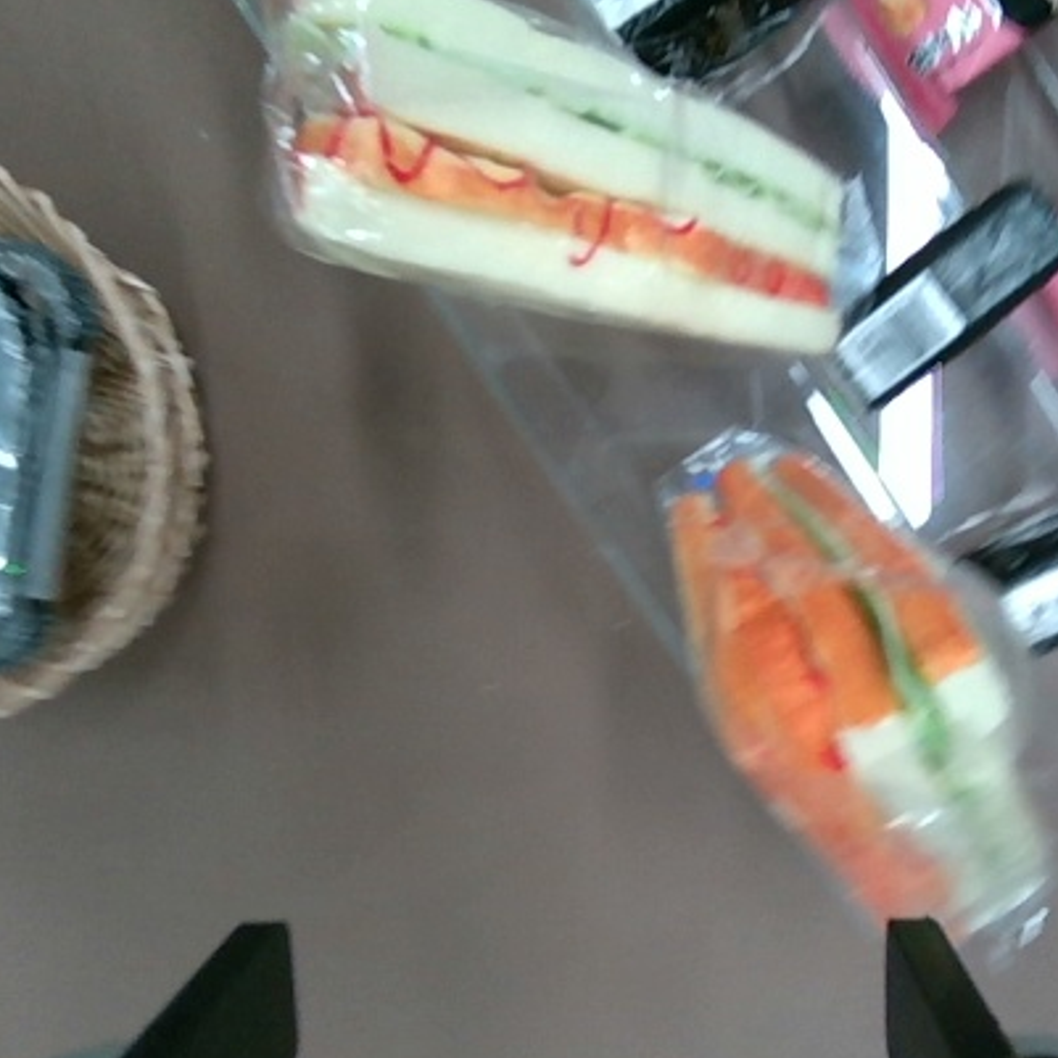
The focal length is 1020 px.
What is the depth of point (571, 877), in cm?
45.7
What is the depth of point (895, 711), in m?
0.183
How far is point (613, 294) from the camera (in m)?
0.223
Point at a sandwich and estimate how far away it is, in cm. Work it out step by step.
Position in the image: (473, 146)
Endpoints: (533, 301), (585, 45)
Apparent size = √((585 - 533)² + (301 - 45)²) = 261 px
Physical size ≈ 5.3 cm
Depth = focal length × physical size / apparent size = 1020 × 5.3 / 261 = 20.7 cm
